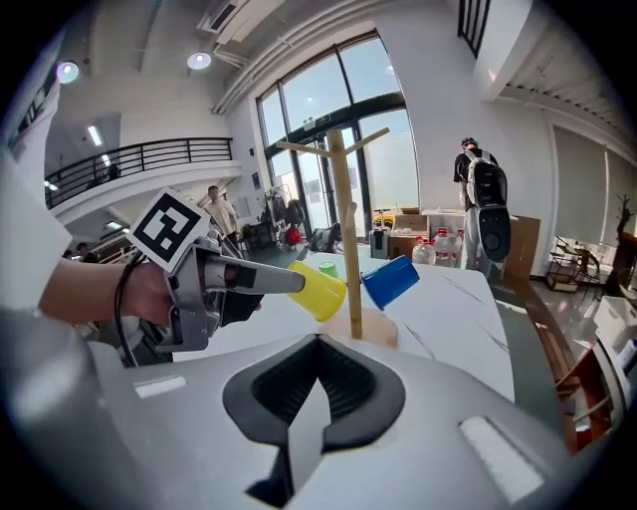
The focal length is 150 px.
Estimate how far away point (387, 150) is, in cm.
215.9
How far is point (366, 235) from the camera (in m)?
3.028
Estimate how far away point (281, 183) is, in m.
3.719
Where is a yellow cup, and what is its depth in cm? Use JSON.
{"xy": [318, 290], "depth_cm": 18.8}
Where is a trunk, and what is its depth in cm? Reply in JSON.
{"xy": [345, 230], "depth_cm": 19.9}
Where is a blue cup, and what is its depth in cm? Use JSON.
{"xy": [390, 282], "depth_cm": 20.7}
